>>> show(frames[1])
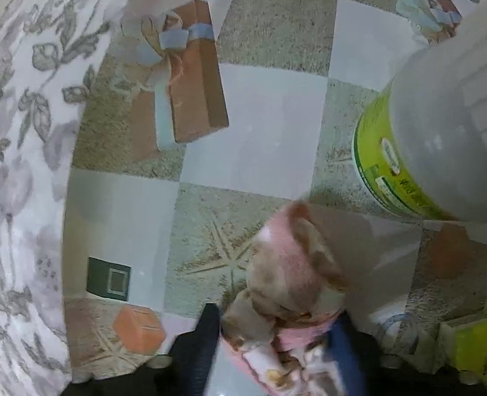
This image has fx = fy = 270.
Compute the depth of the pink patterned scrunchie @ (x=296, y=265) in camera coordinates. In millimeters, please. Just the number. 97
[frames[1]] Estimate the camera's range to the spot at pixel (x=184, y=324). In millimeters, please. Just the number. 124
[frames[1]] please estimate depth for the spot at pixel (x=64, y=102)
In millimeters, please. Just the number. 146
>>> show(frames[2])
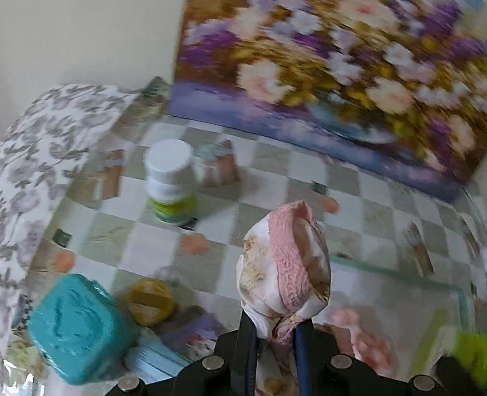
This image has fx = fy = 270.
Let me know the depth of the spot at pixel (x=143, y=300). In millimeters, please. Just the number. 259
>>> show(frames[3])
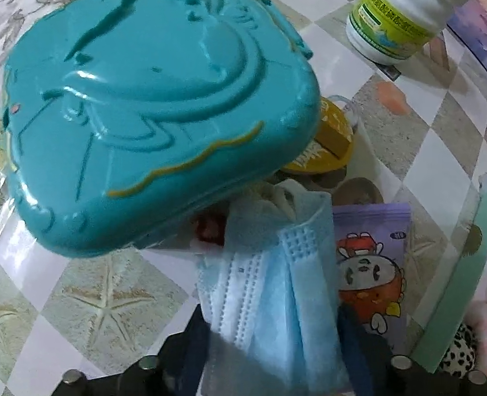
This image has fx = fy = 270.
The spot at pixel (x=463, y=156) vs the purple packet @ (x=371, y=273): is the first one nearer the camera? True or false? False.
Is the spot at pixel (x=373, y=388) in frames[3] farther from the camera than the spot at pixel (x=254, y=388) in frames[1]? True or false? False.
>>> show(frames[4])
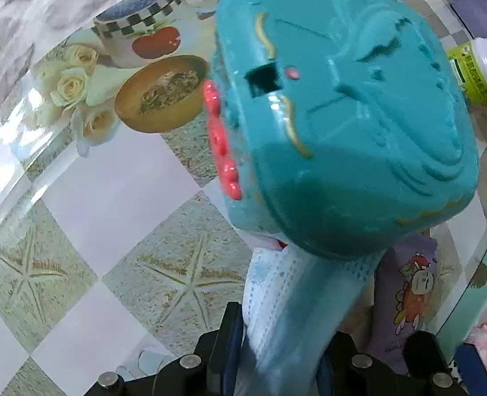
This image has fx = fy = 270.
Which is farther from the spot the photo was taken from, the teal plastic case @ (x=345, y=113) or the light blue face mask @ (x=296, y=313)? light blue face mask
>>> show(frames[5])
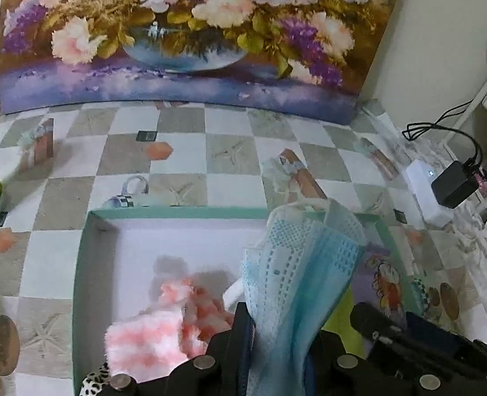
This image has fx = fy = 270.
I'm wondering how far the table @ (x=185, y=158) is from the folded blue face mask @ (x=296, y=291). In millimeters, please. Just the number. 243
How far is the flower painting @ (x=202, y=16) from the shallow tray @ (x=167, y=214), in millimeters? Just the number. 263
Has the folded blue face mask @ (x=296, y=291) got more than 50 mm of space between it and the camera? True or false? True.
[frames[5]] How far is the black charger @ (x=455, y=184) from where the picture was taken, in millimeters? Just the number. 293
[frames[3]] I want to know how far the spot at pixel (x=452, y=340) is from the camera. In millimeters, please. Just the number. 109
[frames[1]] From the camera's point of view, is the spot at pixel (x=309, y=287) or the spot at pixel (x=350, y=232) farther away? spot at pixel (x=350, y=232)
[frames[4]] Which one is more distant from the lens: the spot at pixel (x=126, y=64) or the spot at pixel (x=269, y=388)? spot at pixel (x=126, y=64)
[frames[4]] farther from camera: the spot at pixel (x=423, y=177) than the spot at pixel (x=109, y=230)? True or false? False.
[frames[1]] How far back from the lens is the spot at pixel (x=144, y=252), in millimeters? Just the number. 129
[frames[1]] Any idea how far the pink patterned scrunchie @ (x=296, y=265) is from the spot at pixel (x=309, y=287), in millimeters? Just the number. 10
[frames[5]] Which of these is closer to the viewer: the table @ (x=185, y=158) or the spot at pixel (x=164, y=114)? table @ (x=185, y=158)
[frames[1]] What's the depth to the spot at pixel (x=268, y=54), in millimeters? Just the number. 127
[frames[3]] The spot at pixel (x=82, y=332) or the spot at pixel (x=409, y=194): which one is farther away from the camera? spot at pixel (x=409, y=194)
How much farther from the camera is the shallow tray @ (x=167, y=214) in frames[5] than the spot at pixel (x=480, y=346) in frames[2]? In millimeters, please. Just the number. 120
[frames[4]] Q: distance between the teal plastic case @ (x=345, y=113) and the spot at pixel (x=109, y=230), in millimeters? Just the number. 110
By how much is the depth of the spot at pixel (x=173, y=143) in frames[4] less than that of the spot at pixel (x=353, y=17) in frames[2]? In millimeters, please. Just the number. 181
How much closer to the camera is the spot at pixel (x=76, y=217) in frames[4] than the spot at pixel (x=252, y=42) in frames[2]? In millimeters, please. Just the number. 252
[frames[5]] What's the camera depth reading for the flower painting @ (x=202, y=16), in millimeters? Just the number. 296
